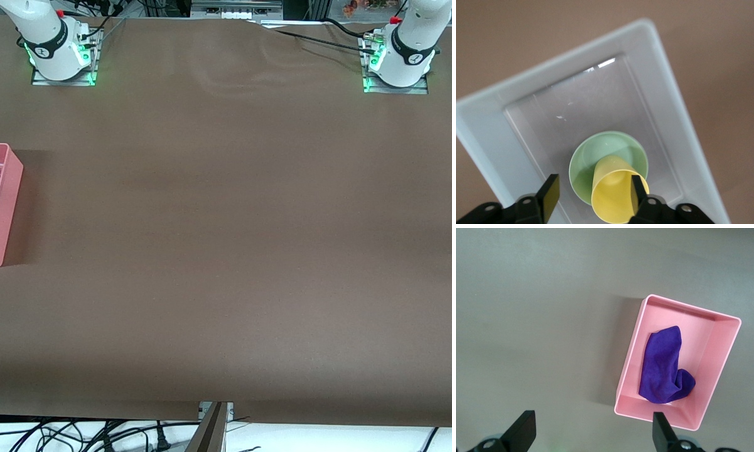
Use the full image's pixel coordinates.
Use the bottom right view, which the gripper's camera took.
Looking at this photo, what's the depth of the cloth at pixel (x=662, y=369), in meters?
0.571 m

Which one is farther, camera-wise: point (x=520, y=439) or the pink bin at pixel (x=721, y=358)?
the pink bin at pixel (x=721, y=358)

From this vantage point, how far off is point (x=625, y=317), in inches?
22.5 in

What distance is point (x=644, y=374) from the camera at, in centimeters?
58.8 cm

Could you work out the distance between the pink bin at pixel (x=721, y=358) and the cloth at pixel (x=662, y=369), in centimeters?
15.6 cm

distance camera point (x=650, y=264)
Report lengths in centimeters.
54.0 cm

